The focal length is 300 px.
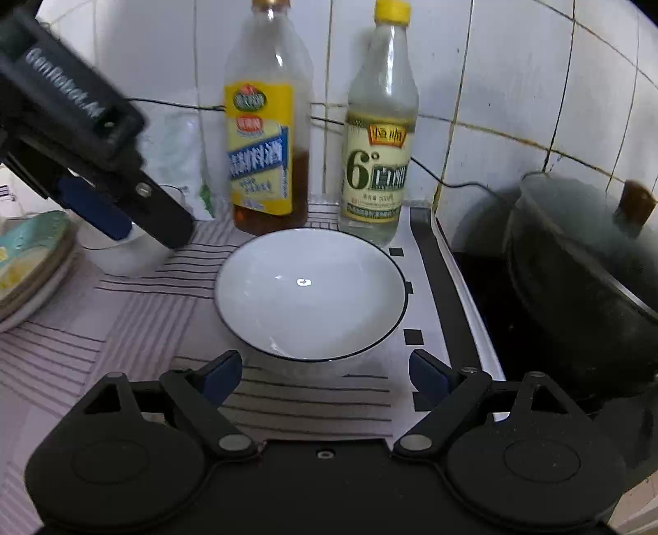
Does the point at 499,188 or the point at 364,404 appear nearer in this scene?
the point at 364,404

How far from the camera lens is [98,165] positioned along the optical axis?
7.5 cm

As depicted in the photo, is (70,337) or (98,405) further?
(70,337)

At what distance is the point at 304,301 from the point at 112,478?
0.626 feet

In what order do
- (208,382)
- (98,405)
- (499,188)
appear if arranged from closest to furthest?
(98,405), (208,382), (499,188)

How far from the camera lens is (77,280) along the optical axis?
26.0cm

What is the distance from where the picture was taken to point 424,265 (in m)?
0.305

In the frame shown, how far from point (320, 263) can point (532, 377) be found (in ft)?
0.567

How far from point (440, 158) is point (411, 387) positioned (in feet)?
0.918

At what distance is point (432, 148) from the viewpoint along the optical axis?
33.0cm

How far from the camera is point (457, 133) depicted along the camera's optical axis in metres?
0.314

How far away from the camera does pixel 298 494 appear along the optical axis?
44 mm

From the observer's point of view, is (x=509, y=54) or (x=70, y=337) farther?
(x=509, y=54)

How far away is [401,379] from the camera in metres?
0.205

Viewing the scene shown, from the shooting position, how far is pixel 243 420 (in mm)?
176

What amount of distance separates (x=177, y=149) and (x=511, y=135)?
0.407 meters

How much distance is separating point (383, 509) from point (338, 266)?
0.636 ft

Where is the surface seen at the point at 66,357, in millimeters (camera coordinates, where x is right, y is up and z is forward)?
(-225, -62, 190)

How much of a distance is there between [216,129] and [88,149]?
0.293 meters

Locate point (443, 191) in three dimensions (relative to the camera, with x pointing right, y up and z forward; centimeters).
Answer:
(15.5, 12.4, 36.6)

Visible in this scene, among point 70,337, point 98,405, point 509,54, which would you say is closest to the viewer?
point 98,405

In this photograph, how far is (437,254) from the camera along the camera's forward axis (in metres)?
0.322

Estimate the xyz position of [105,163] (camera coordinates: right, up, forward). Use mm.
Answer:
(-72, 40, 76)
